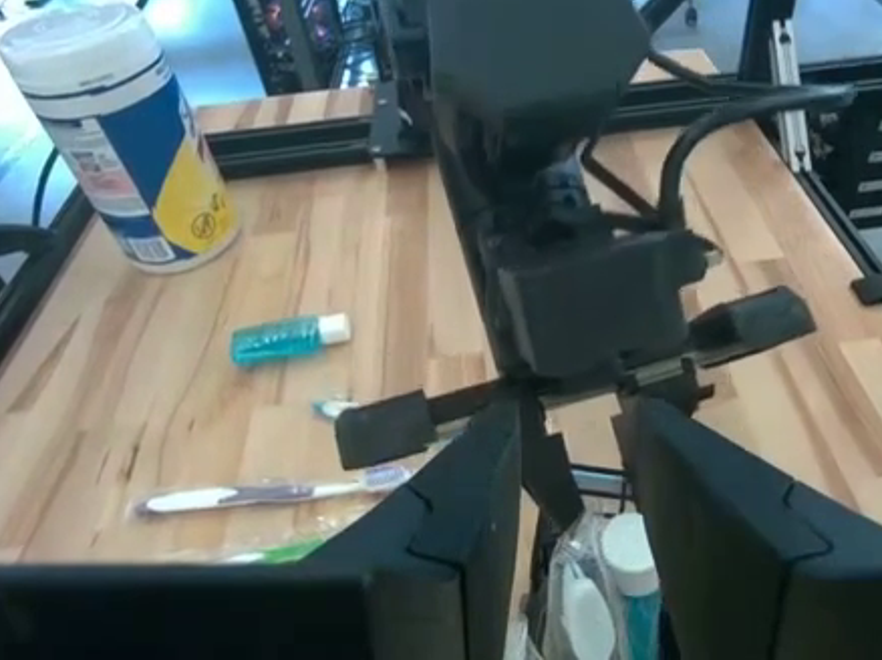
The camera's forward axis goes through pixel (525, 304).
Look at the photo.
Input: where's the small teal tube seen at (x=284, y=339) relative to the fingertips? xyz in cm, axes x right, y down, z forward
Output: (-19.7, 0.8, 40.0)
